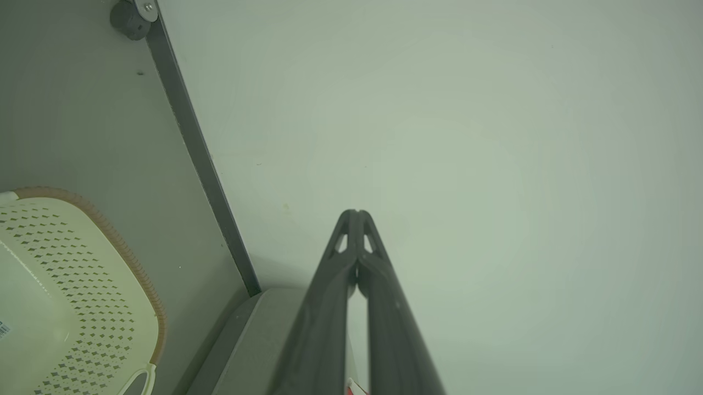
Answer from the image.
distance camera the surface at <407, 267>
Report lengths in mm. 729mm, roughly.
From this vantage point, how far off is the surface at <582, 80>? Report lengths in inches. I'd say 18.0in.
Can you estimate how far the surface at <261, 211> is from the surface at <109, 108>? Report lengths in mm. Roughly 374mm.
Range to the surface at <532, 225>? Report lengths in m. 0.608m.
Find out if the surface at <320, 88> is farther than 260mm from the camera yep
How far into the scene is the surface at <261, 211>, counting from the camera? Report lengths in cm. I'd say 70.4cm.
